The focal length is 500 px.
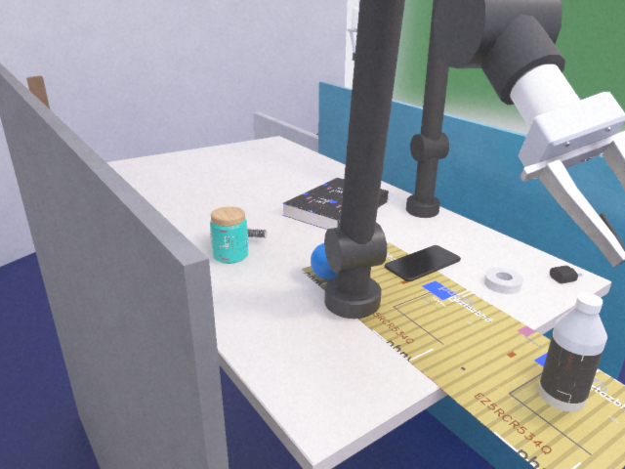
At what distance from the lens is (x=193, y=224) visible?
3.914 feet

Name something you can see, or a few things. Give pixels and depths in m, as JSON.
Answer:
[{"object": "jar", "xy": [229, 234], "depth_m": 0.991}, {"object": "plug", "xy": [563, 274], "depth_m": 0.945}, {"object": "phone", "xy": [422, 263], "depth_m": 1.010}]

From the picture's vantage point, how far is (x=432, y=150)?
1.16 meters

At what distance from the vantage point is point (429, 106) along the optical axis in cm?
113.6

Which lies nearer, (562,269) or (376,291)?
(376,291)

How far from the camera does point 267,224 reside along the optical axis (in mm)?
1196

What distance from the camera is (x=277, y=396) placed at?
69.4 cm

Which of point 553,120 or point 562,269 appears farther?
point 562,269

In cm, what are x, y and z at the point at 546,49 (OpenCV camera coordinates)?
(18.7, -14.9, 39.0)

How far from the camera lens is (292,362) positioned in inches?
29.71

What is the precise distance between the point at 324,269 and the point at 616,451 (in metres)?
0.53

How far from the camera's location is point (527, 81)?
0.39m

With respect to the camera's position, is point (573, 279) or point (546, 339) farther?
point (573, 279)

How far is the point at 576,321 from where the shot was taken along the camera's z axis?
618mm

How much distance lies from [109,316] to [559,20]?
0.66m

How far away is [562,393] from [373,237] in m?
0.35

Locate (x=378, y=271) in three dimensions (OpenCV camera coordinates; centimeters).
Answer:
(13.2, 7.3, 99.8)

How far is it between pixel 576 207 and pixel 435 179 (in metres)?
0.87
